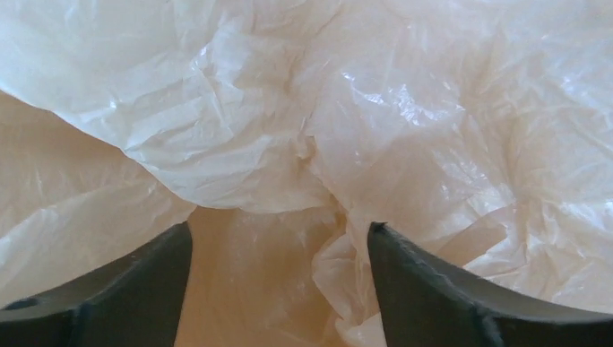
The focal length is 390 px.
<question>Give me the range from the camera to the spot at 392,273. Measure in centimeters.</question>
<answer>11.8 centimeters</answer>
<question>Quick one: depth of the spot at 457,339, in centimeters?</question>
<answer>7.6 centimeters</answer>
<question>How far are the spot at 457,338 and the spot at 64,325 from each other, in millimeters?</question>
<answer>71 millimeters</answer>
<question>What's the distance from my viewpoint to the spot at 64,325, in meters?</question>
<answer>0.061 meters</answer>
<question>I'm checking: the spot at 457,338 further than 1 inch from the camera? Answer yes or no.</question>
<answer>yes</answer>
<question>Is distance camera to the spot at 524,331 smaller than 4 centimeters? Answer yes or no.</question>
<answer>no</answer>
